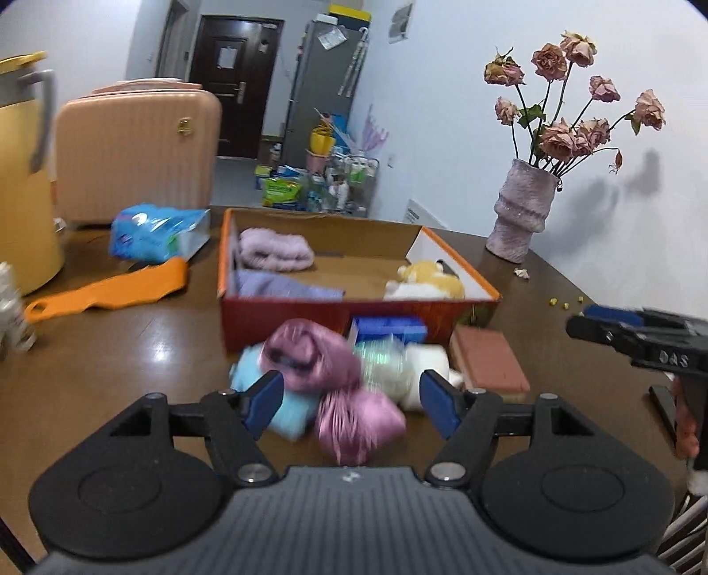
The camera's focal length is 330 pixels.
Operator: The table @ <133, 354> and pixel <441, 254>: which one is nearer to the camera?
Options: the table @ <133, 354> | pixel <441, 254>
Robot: the table @ <133, 354>
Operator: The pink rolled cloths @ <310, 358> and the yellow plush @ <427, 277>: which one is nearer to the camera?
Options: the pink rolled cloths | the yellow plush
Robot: the pink rolled cloths
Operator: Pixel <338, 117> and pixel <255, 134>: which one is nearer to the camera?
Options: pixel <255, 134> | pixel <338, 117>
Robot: pixel <338, 117>
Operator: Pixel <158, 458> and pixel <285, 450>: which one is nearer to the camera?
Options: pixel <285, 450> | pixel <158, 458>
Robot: pixel <158, 458>
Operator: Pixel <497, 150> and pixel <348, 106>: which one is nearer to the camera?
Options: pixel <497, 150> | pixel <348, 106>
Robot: pixel <497, 150>
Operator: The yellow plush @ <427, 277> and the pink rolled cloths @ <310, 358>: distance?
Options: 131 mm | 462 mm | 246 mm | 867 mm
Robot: 246 mm
